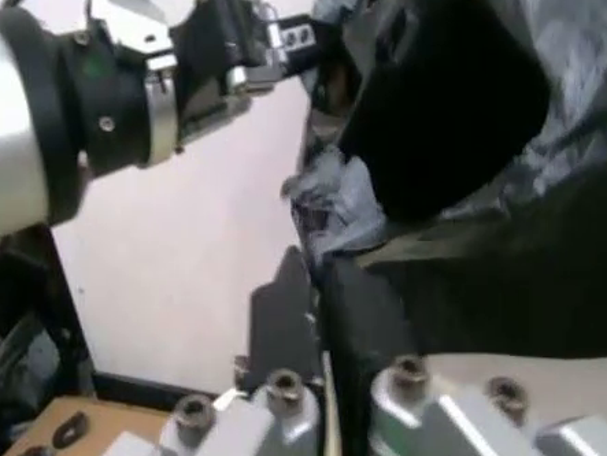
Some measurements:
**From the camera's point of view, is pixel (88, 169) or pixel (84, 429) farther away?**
Probably pixel (84, 429).

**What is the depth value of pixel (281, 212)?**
Estimated at 0.581 m.

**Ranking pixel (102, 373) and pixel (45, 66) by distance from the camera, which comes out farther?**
The farther one is pixel (102, 373).

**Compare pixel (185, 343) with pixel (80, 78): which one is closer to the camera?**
I'd say pixel (80, 78).

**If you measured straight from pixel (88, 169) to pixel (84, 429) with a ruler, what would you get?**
They're about 0.668 m apart.

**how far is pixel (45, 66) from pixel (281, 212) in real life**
I'd say 0.430 m.

